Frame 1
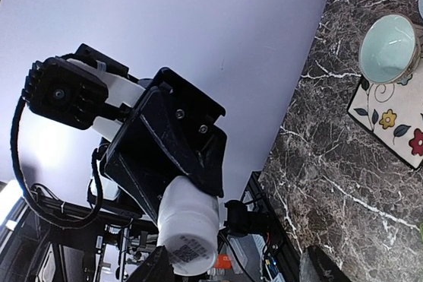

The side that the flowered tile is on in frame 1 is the right.
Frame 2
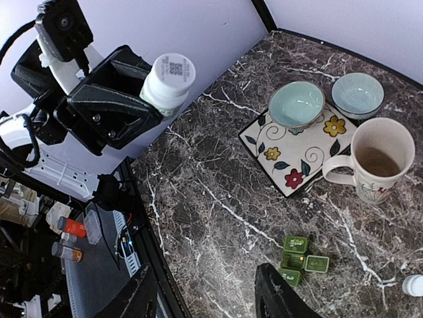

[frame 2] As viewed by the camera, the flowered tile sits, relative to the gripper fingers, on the right.
